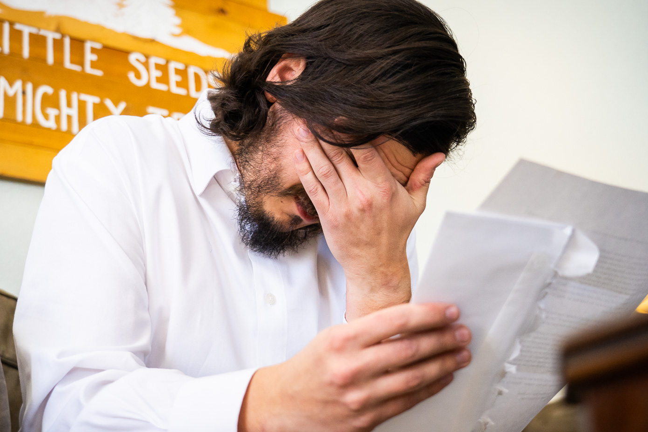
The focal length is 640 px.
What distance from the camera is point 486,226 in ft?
1.68

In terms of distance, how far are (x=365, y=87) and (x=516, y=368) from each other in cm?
47

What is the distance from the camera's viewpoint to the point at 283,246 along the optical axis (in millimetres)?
981

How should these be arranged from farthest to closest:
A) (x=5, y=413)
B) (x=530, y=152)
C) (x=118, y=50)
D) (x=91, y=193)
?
(x=530, y=152)
(x=118, y=50)
(x=91, y=193)
(x=5, y=413)

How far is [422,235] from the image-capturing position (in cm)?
178

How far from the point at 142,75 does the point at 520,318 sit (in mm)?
1138

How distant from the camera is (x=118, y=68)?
1.44m

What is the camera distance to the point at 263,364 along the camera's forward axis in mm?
917

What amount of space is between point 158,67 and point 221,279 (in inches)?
29.5

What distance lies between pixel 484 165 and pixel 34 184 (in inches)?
50.1

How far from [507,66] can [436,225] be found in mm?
664

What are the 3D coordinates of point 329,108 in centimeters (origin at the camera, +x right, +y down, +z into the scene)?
(1, -16, 94)

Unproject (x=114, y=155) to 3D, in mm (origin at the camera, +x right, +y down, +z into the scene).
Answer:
(-288, -84, 881)

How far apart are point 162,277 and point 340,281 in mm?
323

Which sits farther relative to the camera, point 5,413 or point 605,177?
point 605,177

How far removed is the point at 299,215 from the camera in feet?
3.17

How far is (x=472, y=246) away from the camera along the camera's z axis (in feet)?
1.70

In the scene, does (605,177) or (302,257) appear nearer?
(302,257)

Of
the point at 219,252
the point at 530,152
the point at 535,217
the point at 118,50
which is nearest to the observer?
the point at 535,217

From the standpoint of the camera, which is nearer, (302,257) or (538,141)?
(302,257)

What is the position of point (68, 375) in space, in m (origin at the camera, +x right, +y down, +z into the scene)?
(-0.28, 0.17, 0.68)

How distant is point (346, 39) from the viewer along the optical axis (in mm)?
1003

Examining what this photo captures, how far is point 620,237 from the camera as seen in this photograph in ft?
1.94
